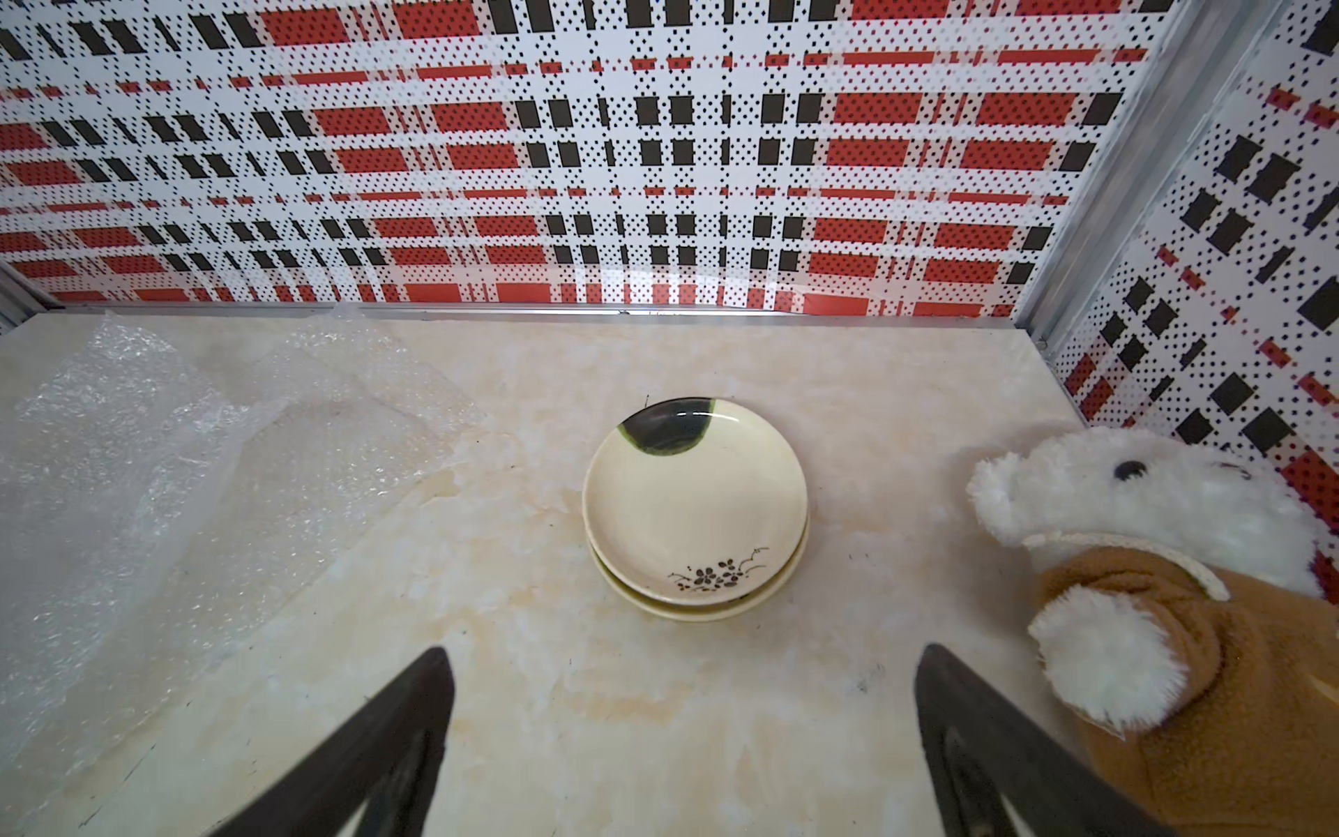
Tell me how far into the scene the dinner plates sits, measured from the camera.
(A) 339mm
(B) 180mm
=> (A)
Would the dinner plates go between two walls 70mm apart?
(A) Yes
(B) No
=> (B)
The teddy bear is how far from the camera?
(A) 102mm
(B) 224mm
=> (B)
How far would I have to move to get from the teddy bear located at (x=1158, y=521) to the dinner plates located at (x=694, y=506) in a straight line?
(A) 246mm
(B) 139mm
=> (A)
